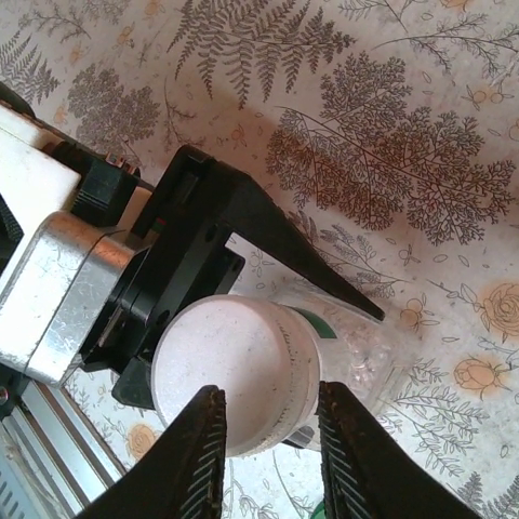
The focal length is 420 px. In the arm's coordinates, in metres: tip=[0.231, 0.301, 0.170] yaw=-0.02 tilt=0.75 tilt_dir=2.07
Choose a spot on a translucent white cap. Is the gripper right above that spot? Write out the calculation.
Translucent white cap: pixel (248, 346)
Where the gripper would land: (293, 397)
Error right in the image ≈ -0.010 m
Error up in the image ≈ 0.013 m
Image right, in the arm's axes = (cos(yaw), sin(yaw)) = (cos(-0.02), sin(-0.02)) = (1.000, -0.020)
Image up, in the arm's axes = (-sin(yaw), cos(yaw)) = (0.020, 1.000)
Move = error right * image right + error up * image up = -0.010 * (1.000, -0.020) + 0.013 * (0.020, 1.000) = (-0.010, 0.013) m
New position = tip + move = (0.231, 0.301) + (-0.010, 0.013) = (0.221, 0.314) m
Distance to move = sqrt((-0.010)^2 + 0.013^2) = 0.016 m
Lined up (within 0.02 m)? 0.016 < 0.02, so yes
